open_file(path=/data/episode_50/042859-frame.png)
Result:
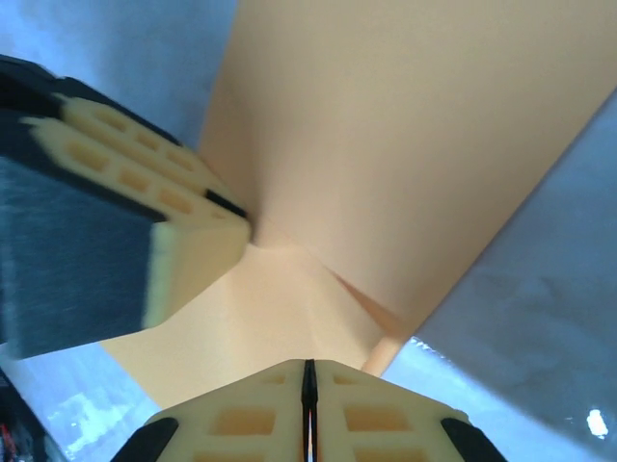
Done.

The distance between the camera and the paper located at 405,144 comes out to 0.094 metres.
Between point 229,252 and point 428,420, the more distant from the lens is point 229,252.
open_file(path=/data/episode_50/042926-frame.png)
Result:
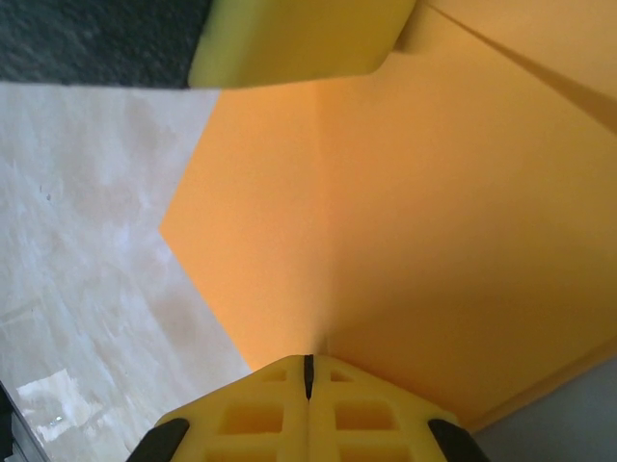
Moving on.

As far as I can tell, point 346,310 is 0.087 metres from the camera.
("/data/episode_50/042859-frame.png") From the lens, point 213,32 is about 0.125 metres away.
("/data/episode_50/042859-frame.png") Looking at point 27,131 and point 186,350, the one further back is point 186,350.
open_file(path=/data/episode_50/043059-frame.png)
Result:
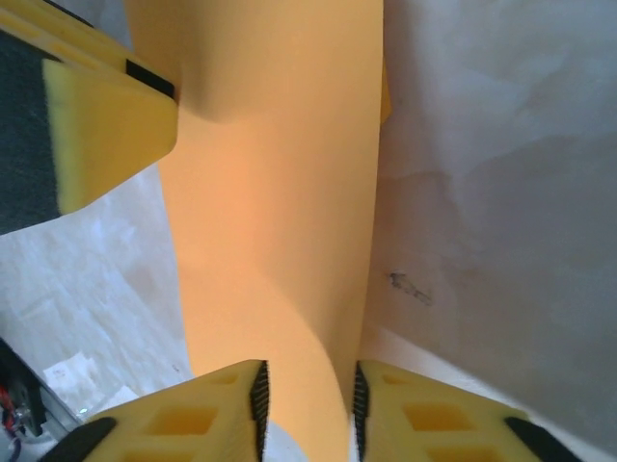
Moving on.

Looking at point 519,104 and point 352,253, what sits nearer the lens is point 519,104.
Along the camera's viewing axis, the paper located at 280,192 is 0.115 metres out.
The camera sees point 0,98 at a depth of 0.072 metres.
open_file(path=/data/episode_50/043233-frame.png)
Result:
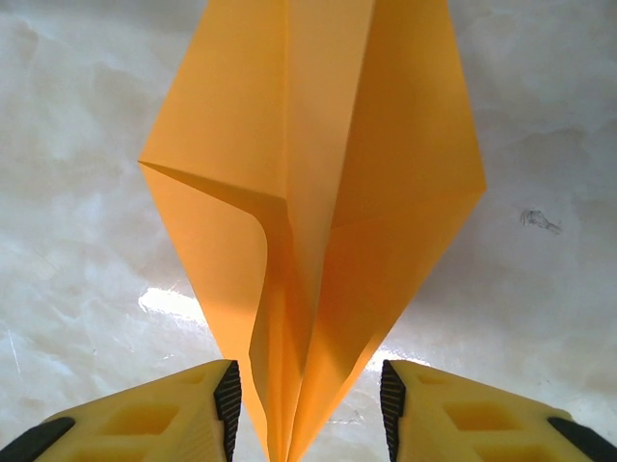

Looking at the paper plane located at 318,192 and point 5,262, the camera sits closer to the paper plane located at 318,192.
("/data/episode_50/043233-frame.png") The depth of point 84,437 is 0.060 metres.
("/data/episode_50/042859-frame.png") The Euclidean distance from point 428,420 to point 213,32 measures 0.127 metres.
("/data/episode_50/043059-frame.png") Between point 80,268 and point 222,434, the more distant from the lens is point 80,268.
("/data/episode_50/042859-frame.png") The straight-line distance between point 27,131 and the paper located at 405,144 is 0.087 metres.
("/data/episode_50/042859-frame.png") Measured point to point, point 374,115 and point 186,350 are 0.134 metres apart.
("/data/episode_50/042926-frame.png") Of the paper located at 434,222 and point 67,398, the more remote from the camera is point 67,398.
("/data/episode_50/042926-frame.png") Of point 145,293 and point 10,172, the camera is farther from point 10,172.
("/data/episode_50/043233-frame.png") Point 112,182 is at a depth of 0.143 metres.
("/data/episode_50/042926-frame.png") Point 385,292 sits 0.081 metres from the camera.
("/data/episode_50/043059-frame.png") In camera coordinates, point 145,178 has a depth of 0.155 metres.
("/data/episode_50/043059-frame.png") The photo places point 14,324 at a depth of 0.334 metres.
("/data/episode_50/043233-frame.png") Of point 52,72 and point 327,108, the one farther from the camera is point 52,72.
